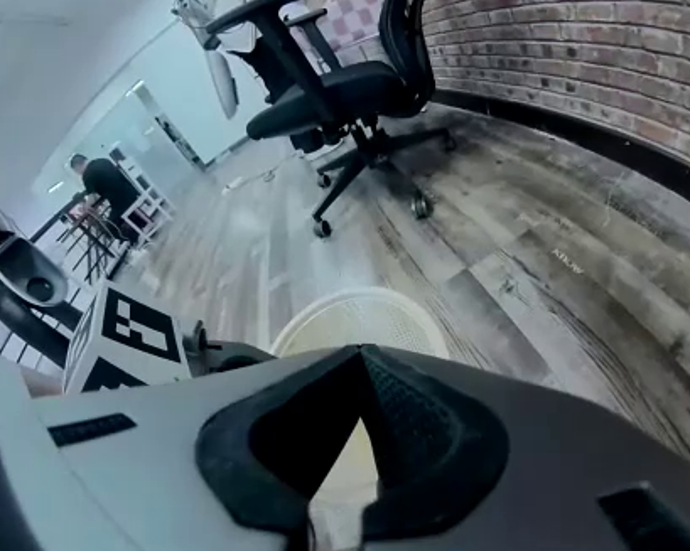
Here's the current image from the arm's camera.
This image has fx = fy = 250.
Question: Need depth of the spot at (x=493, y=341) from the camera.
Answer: Approx. 474mm

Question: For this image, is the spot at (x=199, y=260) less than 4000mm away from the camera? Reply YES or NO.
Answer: YES

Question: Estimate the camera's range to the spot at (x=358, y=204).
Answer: Approx. 984mm

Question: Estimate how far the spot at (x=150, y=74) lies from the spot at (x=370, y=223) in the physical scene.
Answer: Approx. 4204mm

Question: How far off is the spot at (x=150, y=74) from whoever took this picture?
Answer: Approx. 2447mm

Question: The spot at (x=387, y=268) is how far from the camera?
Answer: Approx. 724mm

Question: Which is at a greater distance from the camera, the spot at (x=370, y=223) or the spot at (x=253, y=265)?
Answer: The spot at (x=253, y=265)

